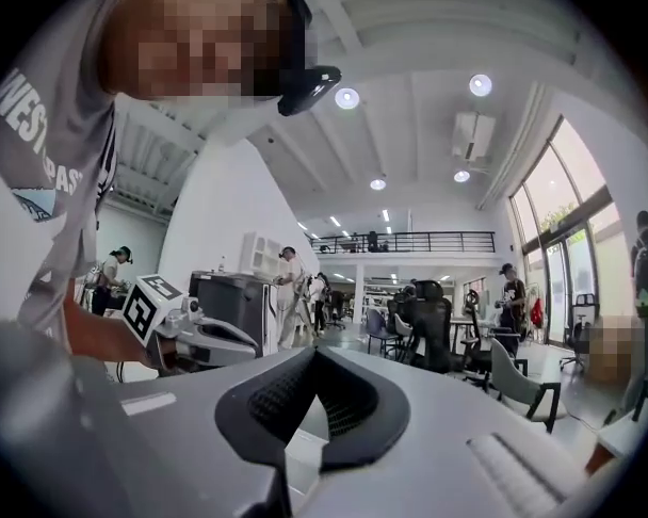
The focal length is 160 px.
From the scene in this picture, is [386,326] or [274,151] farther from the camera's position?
[274,151]

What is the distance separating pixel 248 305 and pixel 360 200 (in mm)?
6945

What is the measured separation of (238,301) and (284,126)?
578.9 cm

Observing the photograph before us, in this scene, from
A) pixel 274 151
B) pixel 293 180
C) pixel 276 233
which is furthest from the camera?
pixel 293 180

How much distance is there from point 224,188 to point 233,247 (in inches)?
37.06

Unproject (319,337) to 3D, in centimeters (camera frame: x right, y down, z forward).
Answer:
(-10.5, 183.5, 351.2)

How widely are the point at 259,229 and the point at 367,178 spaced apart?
5467 mm

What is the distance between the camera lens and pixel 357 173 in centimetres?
620.3

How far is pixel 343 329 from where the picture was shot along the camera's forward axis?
14.855ft

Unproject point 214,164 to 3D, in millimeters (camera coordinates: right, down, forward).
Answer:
(-1062, -942, 1266)

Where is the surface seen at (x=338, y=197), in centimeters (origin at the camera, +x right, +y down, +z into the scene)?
(68.5, -289.3, 731.7)

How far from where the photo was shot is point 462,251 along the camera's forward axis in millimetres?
4776

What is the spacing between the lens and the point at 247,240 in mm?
2591

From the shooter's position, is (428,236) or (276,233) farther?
(428,236)

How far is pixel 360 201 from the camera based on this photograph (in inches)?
275.84

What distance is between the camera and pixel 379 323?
8.899 ft

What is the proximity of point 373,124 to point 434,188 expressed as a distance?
357.6cm

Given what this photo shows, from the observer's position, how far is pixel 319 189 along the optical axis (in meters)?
7.06

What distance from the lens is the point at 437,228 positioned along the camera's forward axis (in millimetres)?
5426

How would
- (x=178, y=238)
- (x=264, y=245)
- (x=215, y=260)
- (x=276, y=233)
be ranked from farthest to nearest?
(x=276, y=233) → (x=264, y=245) → (x=215, y=260) → (x=178, y=238)

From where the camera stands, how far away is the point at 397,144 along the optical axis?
14.765ft

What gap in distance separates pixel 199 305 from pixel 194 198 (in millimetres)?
920
